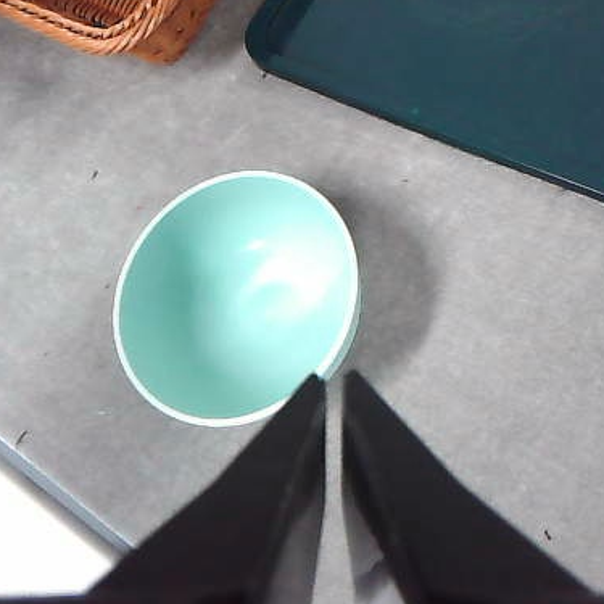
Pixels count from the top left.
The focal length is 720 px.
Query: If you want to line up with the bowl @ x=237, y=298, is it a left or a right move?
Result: Easy: left.
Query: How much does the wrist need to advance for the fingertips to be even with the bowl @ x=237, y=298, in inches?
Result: Approx. 9.7 inches.
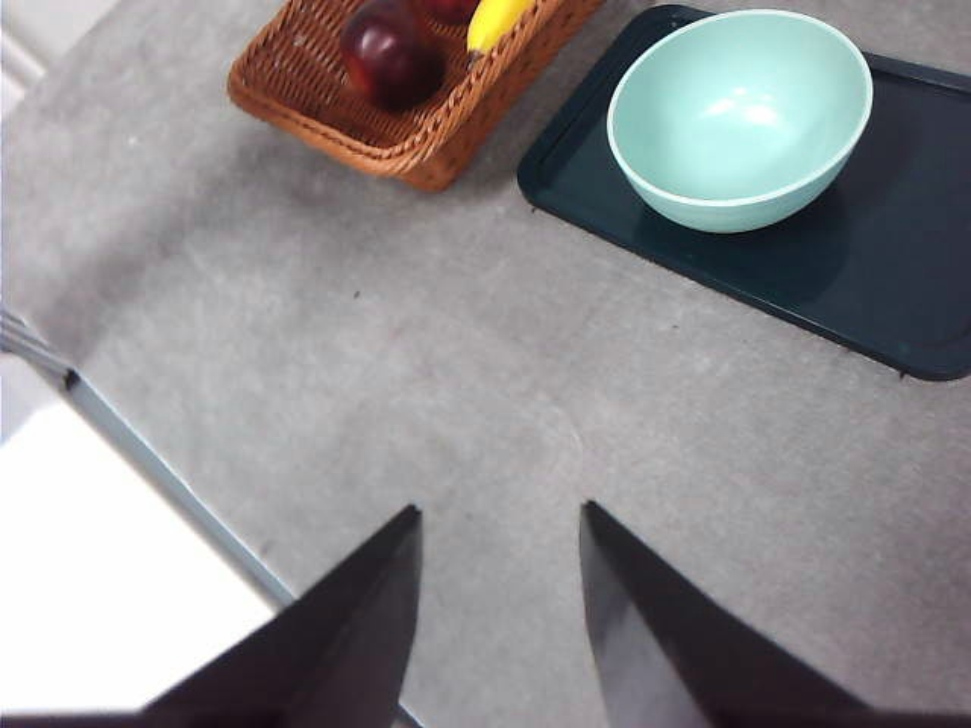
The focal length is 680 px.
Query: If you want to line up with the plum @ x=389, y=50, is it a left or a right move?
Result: Easy: left.
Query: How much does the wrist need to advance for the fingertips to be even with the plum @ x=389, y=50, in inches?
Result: Approx. 14.8 inches.
